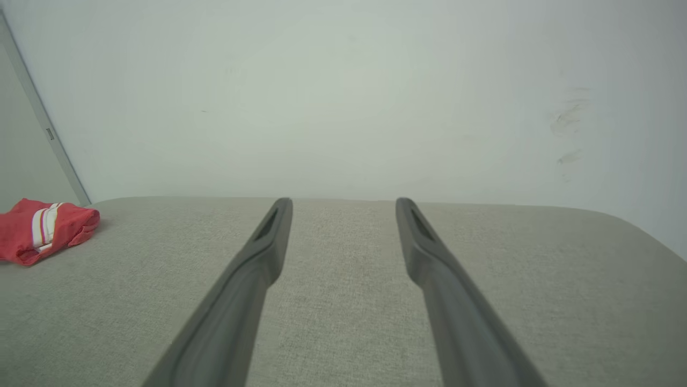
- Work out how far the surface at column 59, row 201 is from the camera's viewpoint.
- I'd say 33.0 inches.
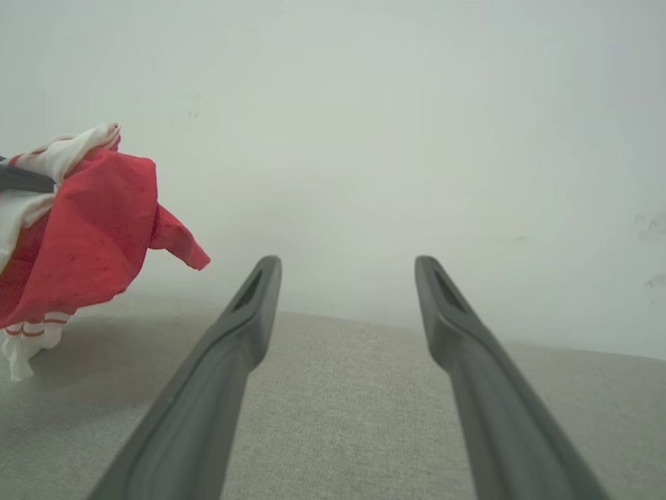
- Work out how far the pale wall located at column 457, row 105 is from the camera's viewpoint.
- I'd say 18.5 inches.
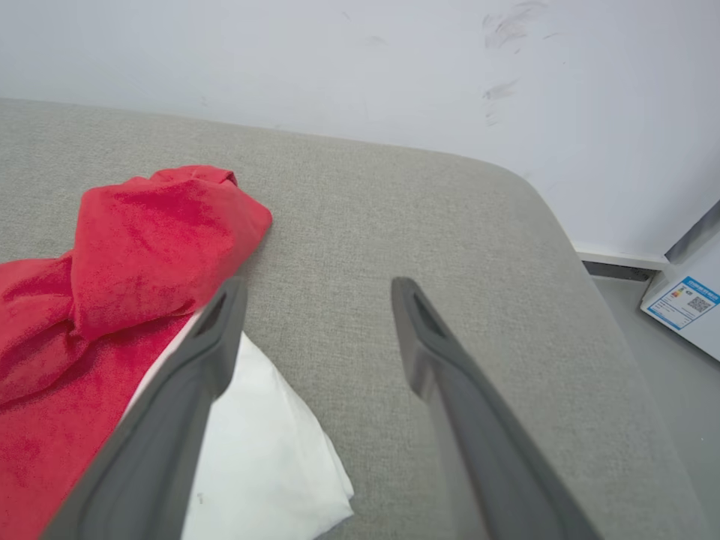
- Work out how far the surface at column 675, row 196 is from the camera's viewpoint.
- I'd say 29.5 inches.
